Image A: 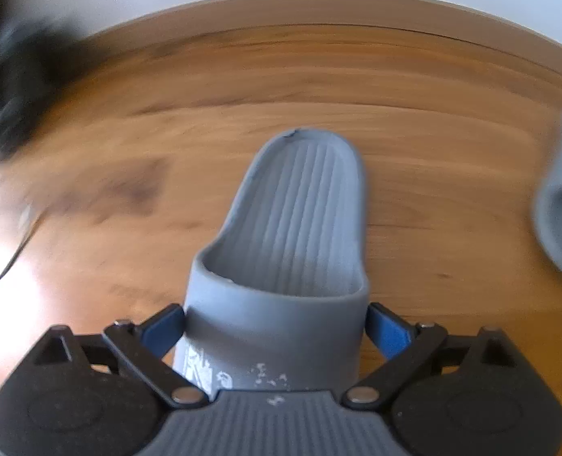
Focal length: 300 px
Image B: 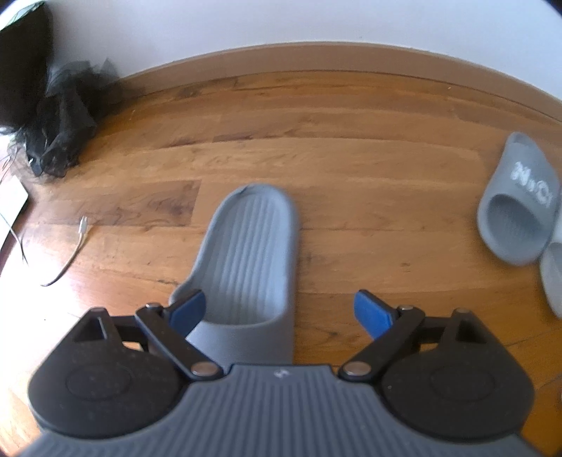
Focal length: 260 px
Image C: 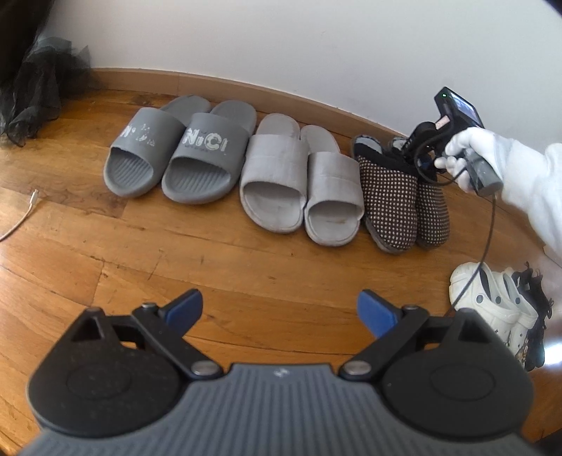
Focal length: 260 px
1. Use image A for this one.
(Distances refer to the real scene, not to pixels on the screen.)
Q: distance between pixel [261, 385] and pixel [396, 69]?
~37.3 cm
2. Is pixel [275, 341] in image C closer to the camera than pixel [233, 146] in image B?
Yes
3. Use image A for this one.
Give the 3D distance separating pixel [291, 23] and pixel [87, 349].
~49.1 cm
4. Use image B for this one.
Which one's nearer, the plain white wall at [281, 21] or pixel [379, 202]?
Pixel [379, 202]
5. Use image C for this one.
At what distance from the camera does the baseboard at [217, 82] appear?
~43.1 cm
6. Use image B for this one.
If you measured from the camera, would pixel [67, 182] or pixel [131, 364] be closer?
Pixel [131, 364]
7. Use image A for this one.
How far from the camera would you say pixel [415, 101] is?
~29.4 cm
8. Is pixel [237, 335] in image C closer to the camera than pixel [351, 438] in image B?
No
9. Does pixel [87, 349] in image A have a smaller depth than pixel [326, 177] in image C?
Yes
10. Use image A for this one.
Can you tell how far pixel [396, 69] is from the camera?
~32.2 cm
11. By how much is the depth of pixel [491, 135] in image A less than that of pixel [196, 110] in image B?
13.7 cm
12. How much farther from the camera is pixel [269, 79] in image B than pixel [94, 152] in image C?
6.7 cm
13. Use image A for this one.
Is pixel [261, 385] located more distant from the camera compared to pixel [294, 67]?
No
